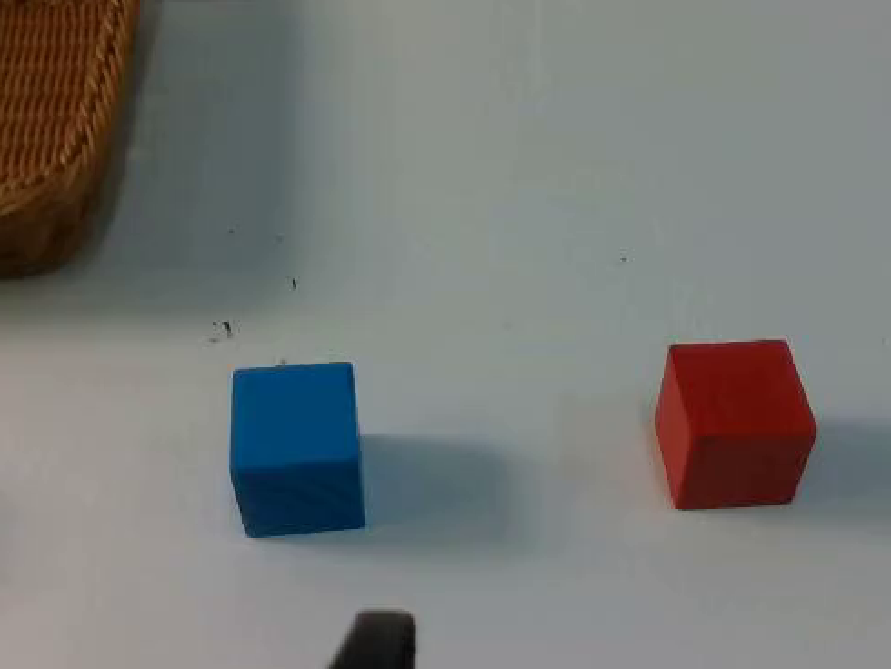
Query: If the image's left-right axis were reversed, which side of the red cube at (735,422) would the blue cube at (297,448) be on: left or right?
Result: right
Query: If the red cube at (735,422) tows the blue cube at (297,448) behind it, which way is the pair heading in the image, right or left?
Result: right
